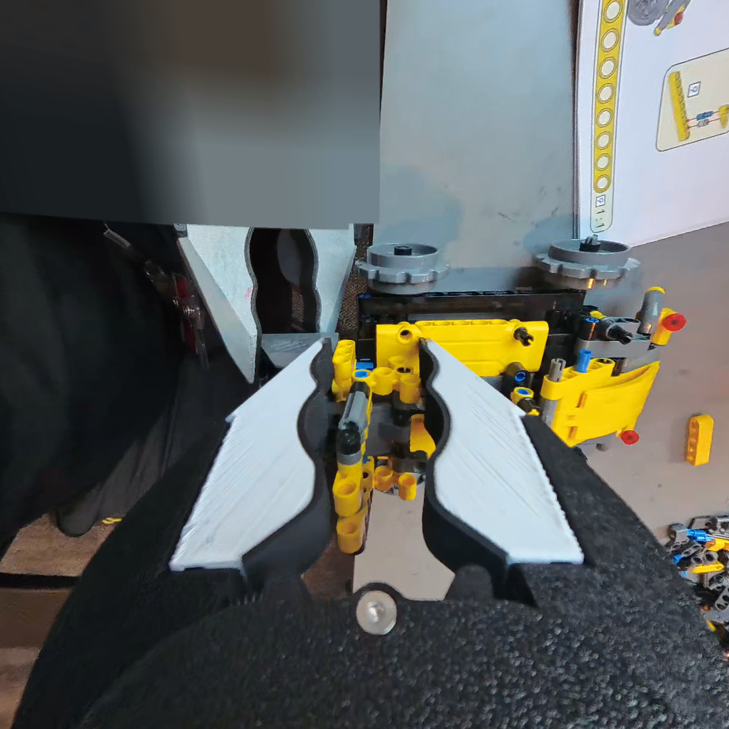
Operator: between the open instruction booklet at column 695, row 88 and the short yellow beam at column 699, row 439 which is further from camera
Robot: short yellow beam
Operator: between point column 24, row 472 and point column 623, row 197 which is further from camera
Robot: point column 24, row 472
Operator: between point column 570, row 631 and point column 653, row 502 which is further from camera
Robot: point column 653, row 502
